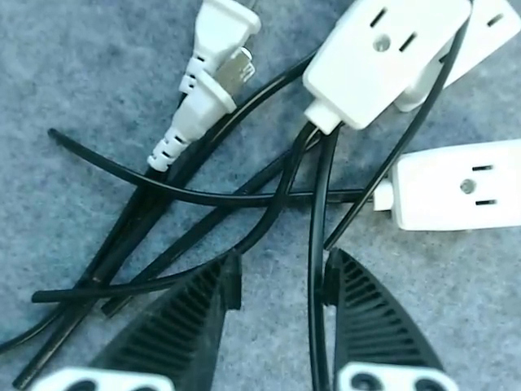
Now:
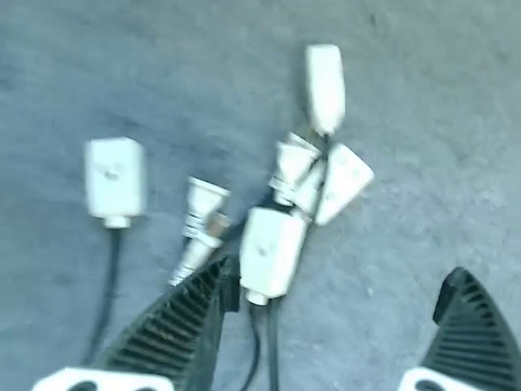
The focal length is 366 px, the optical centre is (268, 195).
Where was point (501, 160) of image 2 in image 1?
out of view
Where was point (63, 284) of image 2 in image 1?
out of view
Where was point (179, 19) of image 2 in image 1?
out of view
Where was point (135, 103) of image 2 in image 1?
out of view
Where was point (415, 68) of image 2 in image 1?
out of view
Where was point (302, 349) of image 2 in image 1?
hidden
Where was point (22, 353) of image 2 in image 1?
out of view
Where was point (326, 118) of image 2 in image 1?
out of view
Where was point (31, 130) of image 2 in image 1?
out of view
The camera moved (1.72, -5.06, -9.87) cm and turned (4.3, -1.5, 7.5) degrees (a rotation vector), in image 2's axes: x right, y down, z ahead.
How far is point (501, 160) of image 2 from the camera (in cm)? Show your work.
Same point in image 1: out of view, so can't triangulate
Depth ≈ 25.7 cm
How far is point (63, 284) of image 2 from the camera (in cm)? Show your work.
Same point in image 1: out of view, so can't triangulate
Depth ≈ 23.8 cm
